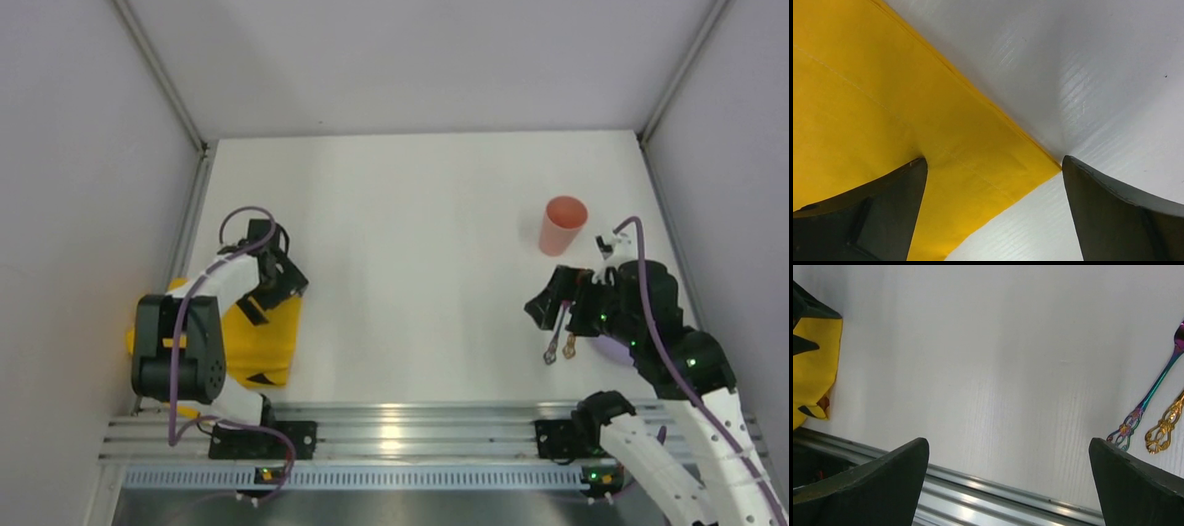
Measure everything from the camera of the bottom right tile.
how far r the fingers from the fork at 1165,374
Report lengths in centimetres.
Roughly 22.4 centimetres
